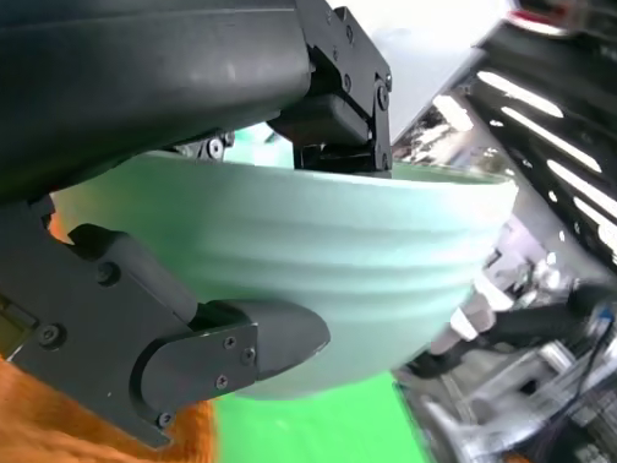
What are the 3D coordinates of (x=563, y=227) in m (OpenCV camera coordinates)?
(3.069, -0.051, 5.635)

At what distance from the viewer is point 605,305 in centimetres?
172.6

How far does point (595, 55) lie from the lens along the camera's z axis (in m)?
4.29

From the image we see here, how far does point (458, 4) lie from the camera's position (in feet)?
6.66

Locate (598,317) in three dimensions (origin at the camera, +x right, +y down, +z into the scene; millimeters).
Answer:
(1102, 329, 1779)

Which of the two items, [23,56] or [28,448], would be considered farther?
[28,448]

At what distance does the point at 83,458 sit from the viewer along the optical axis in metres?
0.22

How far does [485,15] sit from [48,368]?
2426mm

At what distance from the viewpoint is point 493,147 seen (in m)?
5.89

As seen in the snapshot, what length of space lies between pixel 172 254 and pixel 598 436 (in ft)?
10.36

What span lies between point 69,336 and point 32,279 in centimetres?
1.4

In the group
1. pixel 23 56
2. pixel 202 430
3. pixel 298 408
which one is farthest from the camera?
pixel 298 408

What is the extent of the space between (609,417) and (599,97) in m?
3.40

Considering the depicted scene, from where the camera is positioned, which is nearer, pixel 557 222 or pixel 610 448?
pixel 610 448

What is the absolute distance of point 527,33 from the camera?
4864mm

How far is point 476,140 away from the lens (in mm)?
5884

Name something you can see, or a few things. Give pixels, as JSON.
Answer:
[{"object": "blurred orange basket", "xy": [32, 419]}]

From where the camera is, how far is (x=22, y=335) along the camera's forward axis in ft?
0.29
